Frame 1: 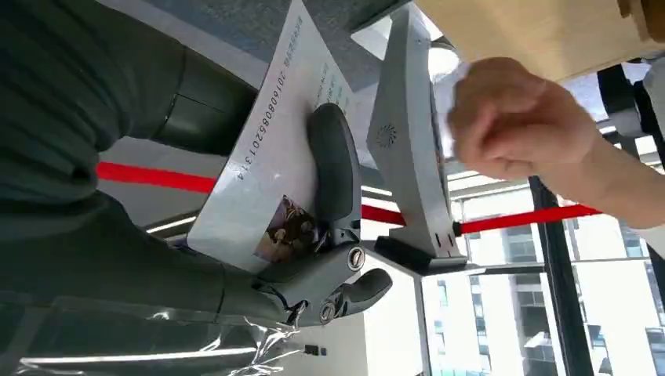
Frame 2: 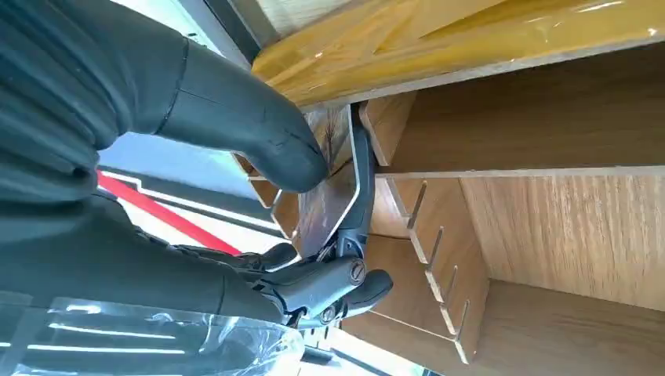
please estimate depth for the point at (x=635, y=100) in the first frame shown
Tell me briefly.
Around 78 cm.
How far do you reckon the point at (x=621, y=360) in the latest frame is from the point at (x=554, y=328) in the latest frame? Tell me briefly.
Around 3 cm.
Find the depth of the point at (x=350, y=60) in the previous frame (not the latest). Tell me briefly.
Roughly 167 cm.
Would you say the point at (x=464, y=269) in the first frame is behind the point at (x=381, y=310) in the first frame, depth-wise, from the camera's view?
no
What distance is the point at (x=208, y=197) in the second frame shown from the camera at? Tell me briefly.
The camera is 339 cm from the point at (x=208, y=197) in the second frame shown.
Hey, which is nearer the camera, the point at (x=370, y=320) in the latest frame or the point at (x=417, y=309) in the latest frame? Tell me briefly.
That would be the point at (x=417, y=309) in the latest frame.
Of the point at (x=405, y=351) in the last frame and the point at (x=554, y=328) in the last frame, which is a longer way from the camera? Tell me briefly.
the point at (x=405, y=351) in the last frame
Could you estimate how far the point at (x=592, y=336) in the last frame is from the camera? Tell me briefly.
Approximately 19 cm.
